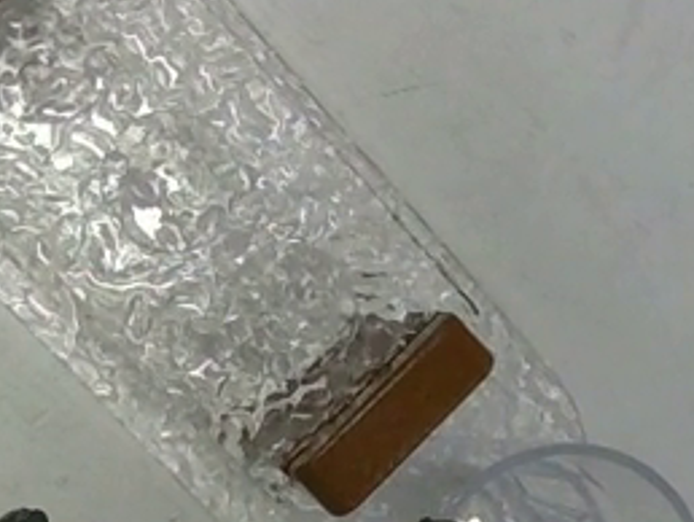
The z-distance from the camera to the spot at <563, 380> is 37.3 centimetres.
From the lens, the spot at <36, 36> is about 32.3 centimetres away.
The estimated depth of the spot at <676, 294> from the camera is 38.5 centimetres.
